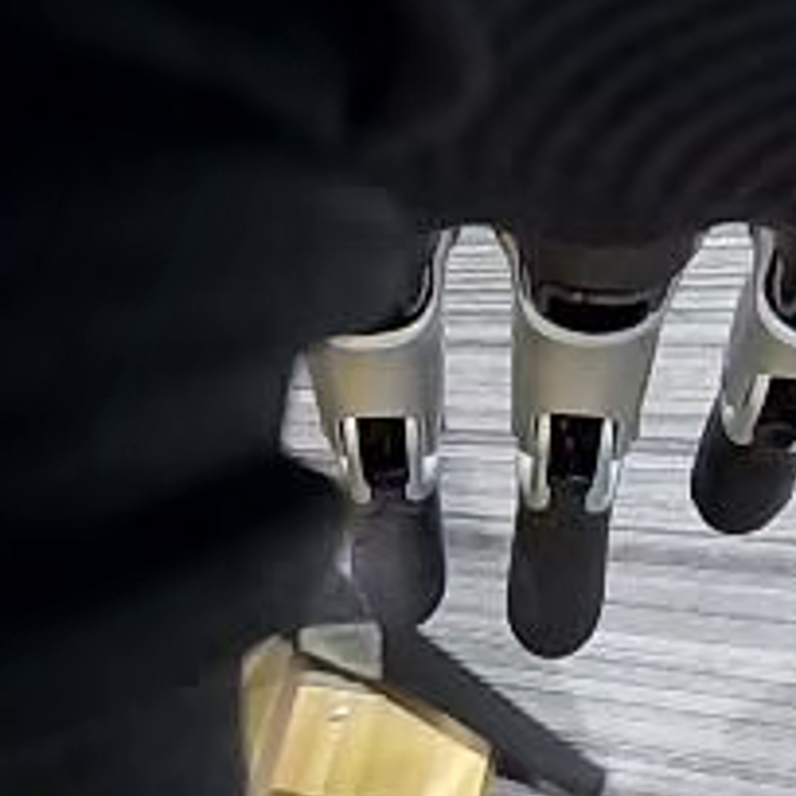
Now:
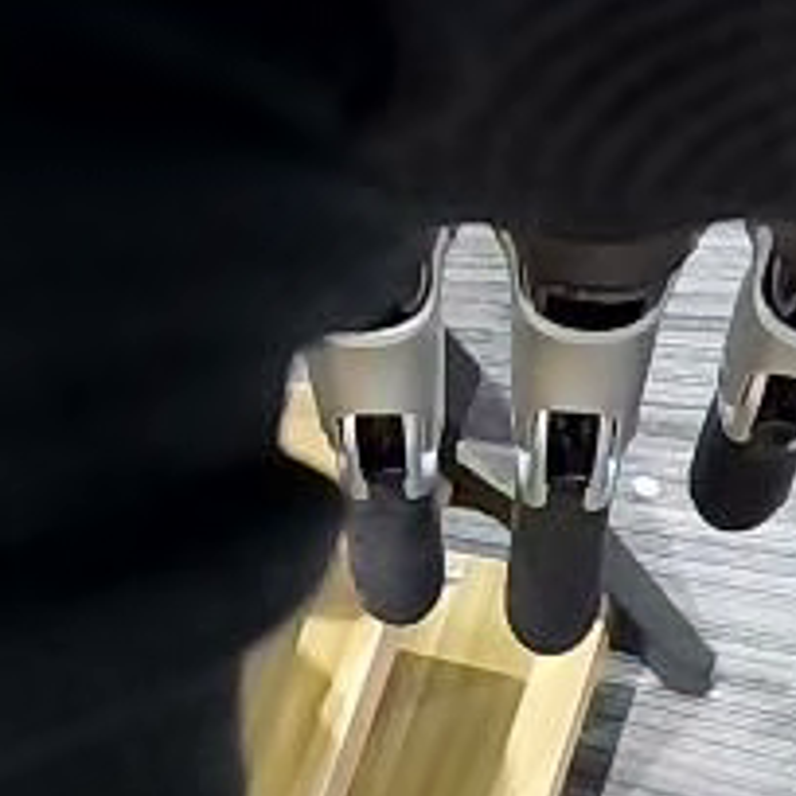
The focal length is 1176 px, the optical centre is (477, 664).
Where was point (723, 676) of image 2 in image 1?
[615, 793]
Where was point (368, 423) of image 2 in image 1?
on the gripper
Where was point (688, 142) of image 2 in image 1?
on the gripper
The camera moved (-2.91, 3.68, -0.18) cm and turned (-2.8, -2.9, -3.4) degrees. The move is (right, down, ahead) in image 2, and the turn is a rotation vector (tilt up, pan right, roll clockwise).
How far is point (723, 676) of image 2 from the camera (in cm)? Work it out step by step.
In image 1: (615, 793)
Lens distortion: small
Without the rotation = (615, 793) rotated by (2.8, 2.9, 3.4) degrees = (669, 746)
Disparity in y = 746 - 676 = 70 px
Pixels from centre = 746 - 664 = 82 px
Depth = (focal length * move down - pixels from centre * move ahead) / disparity = (1176 * 3.68 - 82 * (-0.18)) / 70 = (4327.68 - (-14.76)) / 70 = 4342.44 / 70 = 62.0 cm
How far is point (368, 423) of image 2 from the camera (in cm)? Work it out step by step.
In image 1: it moves with the camera, so can't triangulate
Estimated depth ~ 13.9 cm
